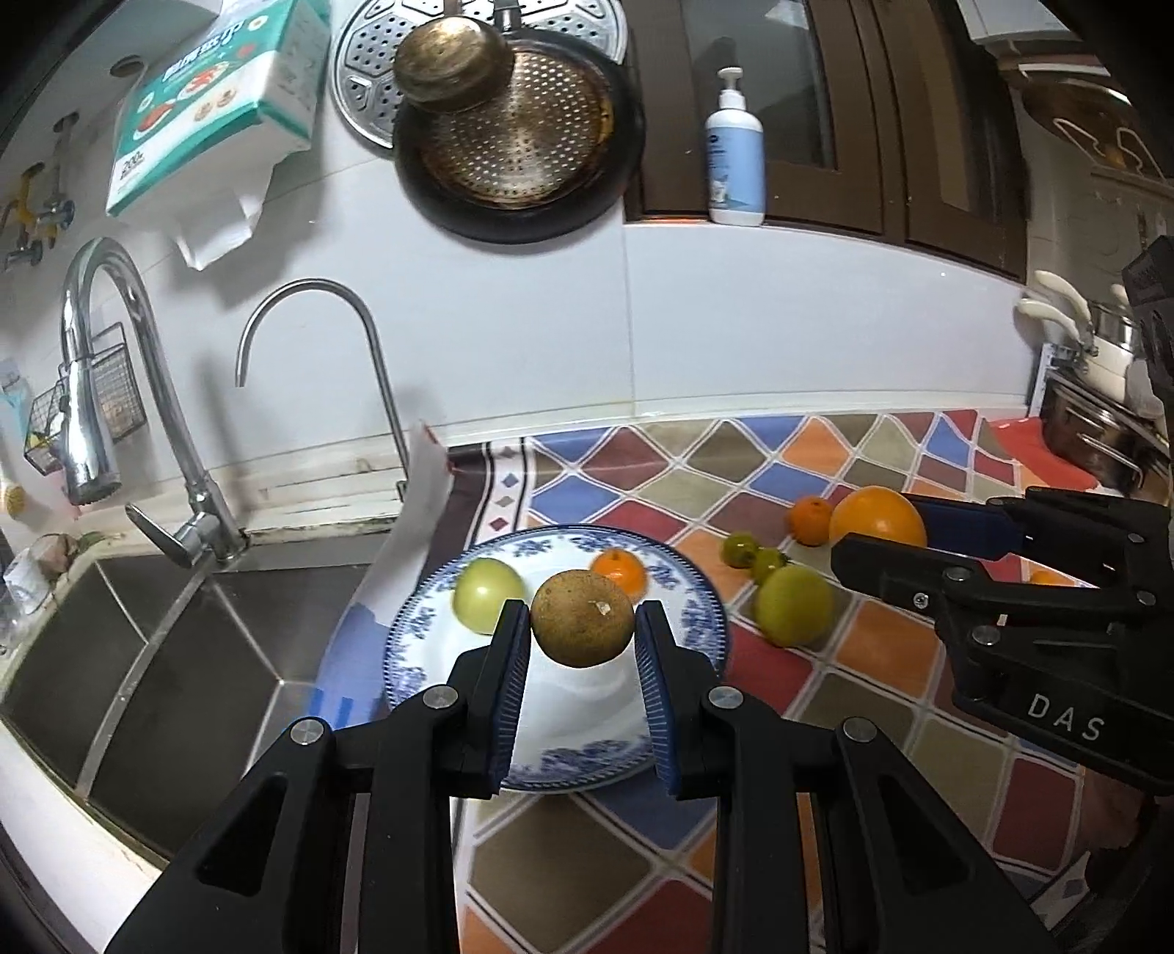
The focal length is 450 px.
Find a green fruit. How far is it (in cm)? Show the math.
Position in the image: (486, 581)
Opposite edges: (459, 621), (510, 566)
Apparent span = √((510 - 459)² + (621 - 566)²) = 75 px
Real span ≈ 4.8 cm
Depth = focal length · real span / apparent span = 450 · 4.8 / 75 = 28.8 cm
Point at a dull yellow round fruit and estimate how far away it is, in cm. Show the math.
Position in the image: (580, 617)
Opposite edges: (531, 618), (633, 618)
Apparent span = 633 - 531 = 102 px
Real span ≈ 2.7 cm
Depth = focal length · real span / apparent span = 450 · 2.7 / 102 = 11.9 cm
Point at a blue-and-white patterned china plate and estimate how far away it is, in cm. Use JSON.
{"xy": [580, 726], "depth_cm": 22.2}
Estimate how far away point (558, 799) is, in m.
0.189
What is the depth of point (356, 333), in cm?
40.6
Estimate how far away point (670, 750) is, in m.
0.071
